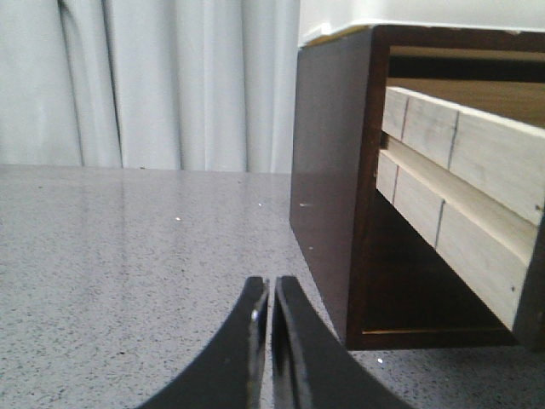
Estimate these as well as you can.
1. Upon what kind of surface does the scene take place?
A speckled grey surface.
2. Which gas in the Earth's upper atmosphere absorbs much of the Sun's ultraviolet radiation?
Ozone absorbs much of the Sun's ultraviolet radiation.
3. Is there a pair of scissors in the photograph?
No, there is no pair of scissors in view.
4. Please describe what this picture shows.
A dark brown wooden unit with pale wooden fronts stands on a speckled grey surface, with light curtains in the background and dark gripper fingers at the lower edge.
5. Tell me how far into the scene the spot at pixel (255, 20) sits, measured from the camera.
70 cm
